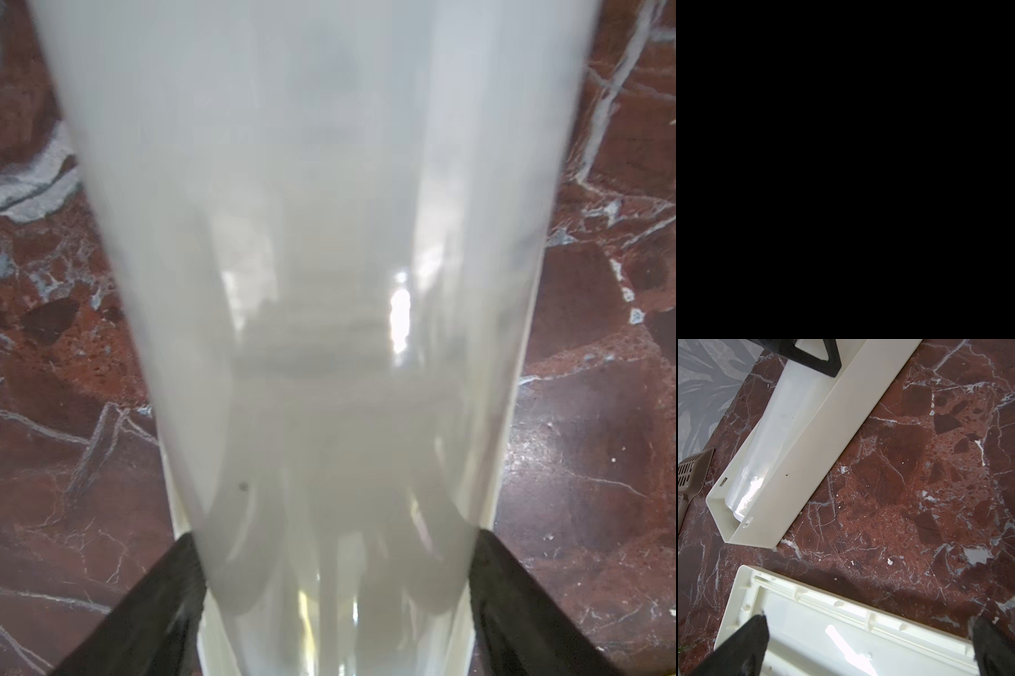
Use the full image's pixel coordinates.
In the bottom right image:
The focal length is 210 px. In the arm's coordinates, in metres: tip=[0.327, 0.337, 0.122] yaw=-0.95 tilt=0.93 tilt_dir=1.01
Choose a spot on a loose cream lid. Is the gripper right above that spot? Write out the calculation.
Loose cream lid: at (849, 640)
Going straight down, the gripper lands at: (925, 609)
Offset right in the image: about -0.074 m
Offset up in the image: about -0.028 m
Image right, in the arm's axes = (cos(yaw), sin(yaw)) = (cos(-0.95), sin(-0.95)) = (0.582, -0.813)
Image up, in the arm's axes = (-sin(yaw), cos(yaw)) = (0.813, 0.582)
Move = offset right * image right + offset up * image up = -0.074 * (0.582, -0.813) + (-0.028) * (0.813, 0.582) = (-0.066, 0.044) m
New position = tip + move = (0.327, 0.337) + (-0.066, 0.044) = (0.261, 0.381) m
Length of the move = sqrt((-0.066)^2 + 0.044^2) = 0.079 m
Lined up (within 0.02 m)? 0.079 >= 0.02, so no
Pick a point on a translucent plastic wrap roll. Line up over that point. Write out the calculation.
Translucent plastic wrap roll: at (766, 442)
Going straight down, the gripper lands at: (925, 609)
Offset right in the image: about -0.146 m
Offset up in the image: about 0.156 m
Image right, in the arm's axes = (cos(yaw), sin(yaw)) = (cos(-0.95), sin(-0.95)) = (0.582, -0.813)
Image up, in the arm's axes = (-sin(yaw), cos(yaw)) = (0.813, 0.582)
Move = offset right * image right + offset up * image up = -0.146 * (0.582, -0.813) + 0.156 * (0.813, 0.582) = (0.042, 0.209) m
New position = tip + move = (0.327, 0.337) + (0.042, 0.209) = (0.369, 0.546) m
Length of the move = sqrt(0.042^2 + 0.209^2) = 0.213 m
Lined up before the move (within 0.02 m)? 0.213 >= 0.02, so no
